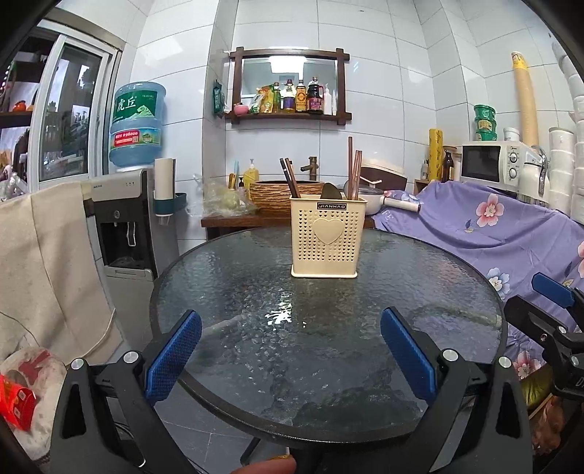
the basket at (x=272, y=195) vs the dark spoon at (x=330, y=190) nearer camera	dark spoon
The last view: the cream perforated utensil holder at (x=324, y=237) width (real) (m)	0.131
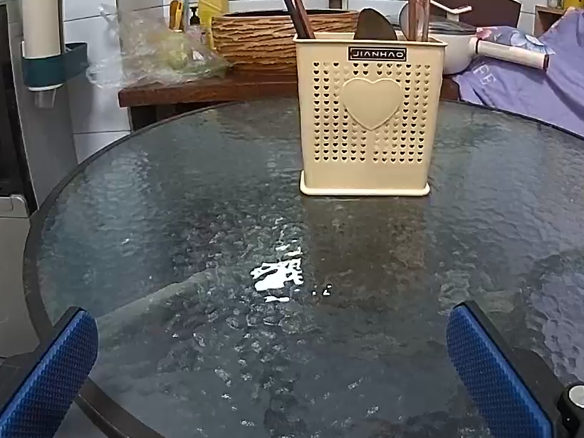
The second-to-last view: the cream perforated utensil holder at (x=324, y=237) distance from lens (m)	0.410
